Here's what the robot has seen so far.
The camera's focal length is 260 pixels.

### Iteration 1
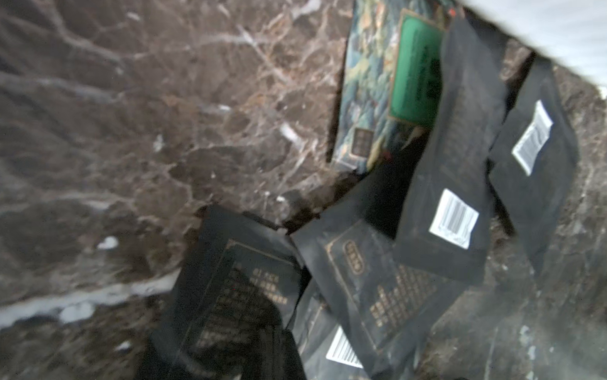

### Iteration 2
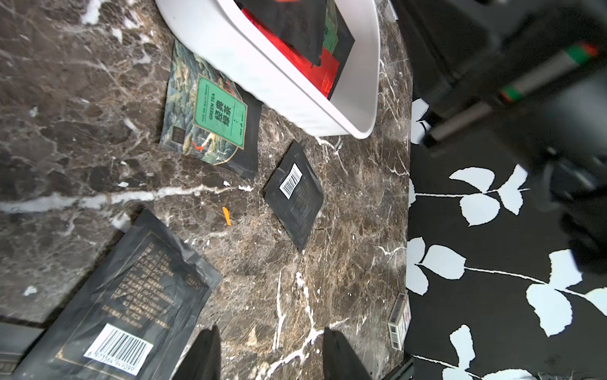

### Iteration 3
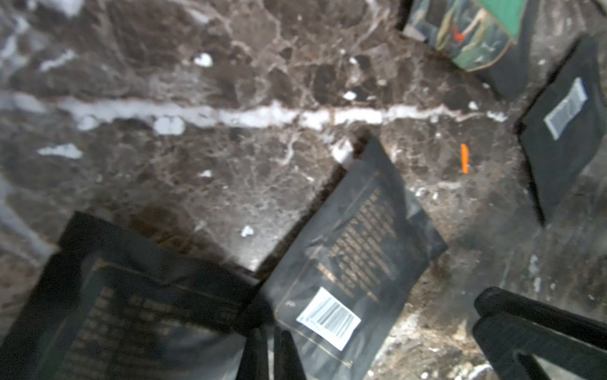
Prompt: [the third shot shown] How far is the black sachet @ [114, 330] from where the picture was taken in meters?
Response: 0.07 m

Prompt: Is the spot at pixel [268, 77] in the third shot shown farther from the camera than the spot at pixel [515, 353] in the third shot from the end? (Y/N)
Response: N

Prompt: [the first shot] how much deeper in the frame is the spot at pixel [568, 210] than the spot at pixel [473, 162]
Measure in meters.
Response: 0.08 m

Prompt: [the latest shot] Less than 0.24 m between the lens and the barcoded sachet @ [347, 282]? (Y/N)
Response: Y

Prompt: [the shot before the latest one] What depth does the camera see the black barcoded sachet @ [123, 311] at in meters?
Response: 0.14 m

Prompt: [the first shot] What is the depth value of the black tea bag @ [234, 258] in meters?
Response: 0.09 m

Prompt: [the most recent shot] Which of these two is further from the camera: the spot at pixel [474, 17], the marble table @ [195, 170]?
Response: the spot at pixel [474, 17]

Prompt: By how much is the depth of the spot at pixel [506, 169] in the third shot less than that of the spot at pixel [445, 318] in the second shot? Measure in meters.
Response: 0.50 m

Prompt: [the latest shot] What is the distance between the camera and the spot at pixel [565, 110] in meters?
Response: 0.17 m

